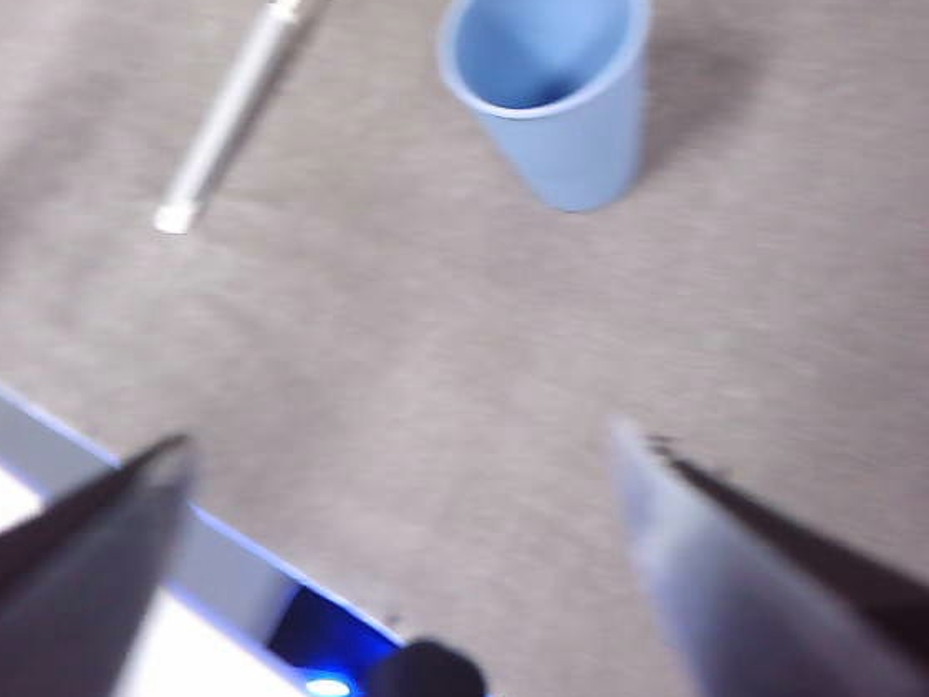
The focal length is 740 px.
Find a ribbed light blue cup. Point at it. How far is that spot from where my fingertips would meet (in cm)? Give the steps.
Where the fingertips would meet: pixel (411, 449), depth ≈ 13.4 cm
Ribbed light blue cup: pixel (543, 35), depth ≈ 36.2 cm
Forward = object depth − fingertip depth = 36.2 − 13.4 = 22.8 cm
Right of the fingertips ≈ 6.4 cm
Down from the fingertips ≈ -15.7 cm
Distance = √(forward² + right² + down²) = √(22.8² + 6.4² + (-15.7)²) = 28.4 cm
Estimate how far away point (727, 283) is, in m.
0.349
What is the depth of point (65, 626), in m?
0.089
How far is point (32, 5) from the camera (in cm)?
63.1
